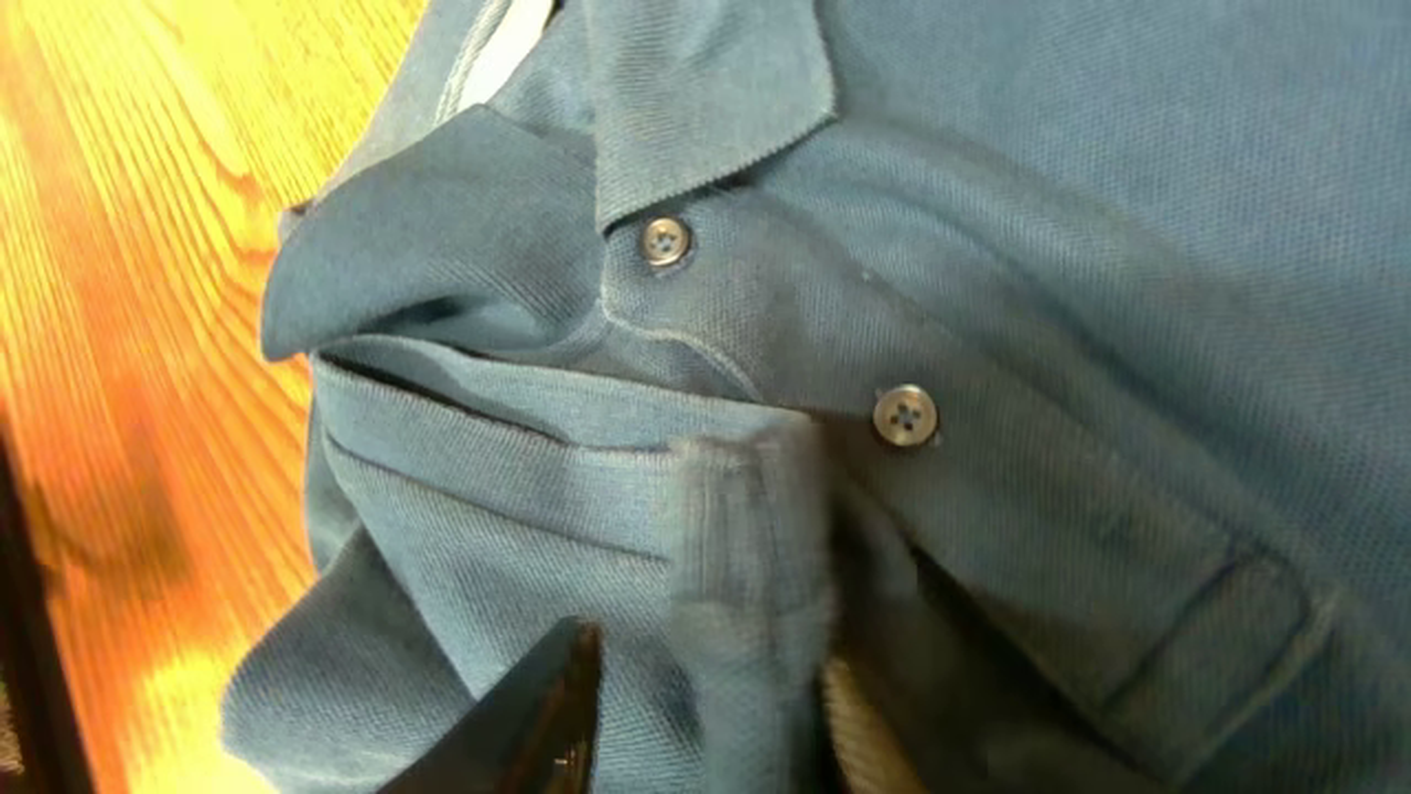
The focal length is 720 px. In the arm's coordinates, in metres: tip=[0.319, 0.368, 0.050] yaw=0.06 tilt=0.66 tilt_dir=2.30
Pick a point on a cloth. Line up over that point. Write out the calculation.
Cloth: at (1041, 208)
Going straight down, the gripper lands at: (697, 656)
Error right in the picture ≈ 0.043 m
Error up in the picture ≈ 0.068 m
Picture right, in the arm's axes = (cos(yaw), sin(yaw)) = (cos(0.06), sin(0.06)) = (0.998, 0.060)
Picture up, in the arm's axes = (-sin(yaw), cos(yaw)) = (-0.060, 0.998)
Move = error right × picture right + error up × picture up = 0.043 × (0.998, 0.060) + 0.068 × (-0.060, 0.998) = (0.039, 0.070) m
Goal = tip + move = (0.319, 0.368) + (0.039, 0.070) = (0.358, 0.438) m
Length of the move = √(0.039² + 0.070²) = 0.080 m
Lined up to begin with (within 0.02 m)? 0.080 ≥ 0.02, so no
